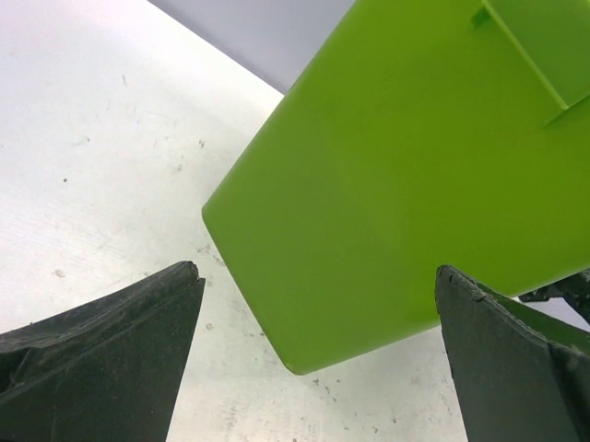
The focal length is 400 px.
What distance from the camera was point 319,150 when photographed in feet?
1.068

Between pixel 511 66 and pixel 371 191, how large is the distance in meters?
0.125

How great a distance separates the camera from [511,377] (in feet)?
0.270

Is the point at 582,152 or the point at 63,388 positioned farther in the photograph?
the point at 582,152

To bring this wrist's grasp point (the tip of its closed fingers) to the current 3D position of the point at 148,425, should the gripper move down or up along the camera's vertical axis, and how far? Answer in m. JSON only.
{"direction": "down", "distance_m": 0.037}

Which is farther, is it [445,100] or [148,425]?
[445,100]

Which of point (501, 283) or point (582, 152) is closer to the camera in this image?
point (582, 152)

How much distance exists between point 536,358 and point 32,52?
1.748 feet

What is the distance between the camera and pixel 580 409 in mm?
58

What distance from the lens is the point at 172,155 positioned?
0.487m

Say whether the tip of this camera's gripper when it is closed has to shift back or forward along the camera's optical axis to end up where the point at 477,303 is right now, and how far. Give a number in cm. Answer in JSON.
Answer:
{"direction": "back", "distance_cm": 4.7}

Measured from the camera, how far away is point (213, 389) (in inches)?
14.48

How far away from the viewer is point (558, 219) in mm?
215

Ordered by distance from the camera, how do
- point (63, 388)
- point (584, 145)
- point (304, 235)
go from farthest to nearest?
1. point (304, 235)
2. point (584, 145)
3. point (63, 388)

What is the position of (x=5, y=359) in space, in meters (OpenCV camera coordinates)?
(-0.045, 0.021, 0.065)

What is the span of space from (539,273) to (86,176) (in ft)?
1.316

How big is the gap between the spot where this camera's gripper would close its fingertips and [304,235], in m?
0.209

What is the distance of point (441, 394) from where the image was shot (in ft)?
1.805

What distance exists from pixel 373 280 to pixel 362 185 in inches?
3.04

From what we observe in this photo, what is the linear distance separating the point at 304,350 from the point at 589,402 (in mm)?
356

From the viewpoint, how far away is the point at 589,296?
1.621 feet

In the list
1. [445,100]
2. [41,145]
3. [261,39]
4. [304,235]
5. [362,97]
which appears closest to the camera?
[445,100]

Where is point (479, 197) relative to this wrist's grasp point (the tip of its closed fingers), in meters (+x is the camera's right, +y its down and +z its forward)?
(0.109, -0.034, 0.094)

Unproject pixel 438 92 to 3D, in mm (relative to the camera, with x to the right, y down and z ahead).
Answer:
(92, -82, 247)

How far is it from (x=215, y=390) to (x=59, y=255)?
0.179 metres

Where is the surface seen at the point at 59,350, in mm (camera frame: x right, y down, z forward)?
(-43, 24, 76)

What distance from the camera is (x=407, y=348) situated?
21.95 inches
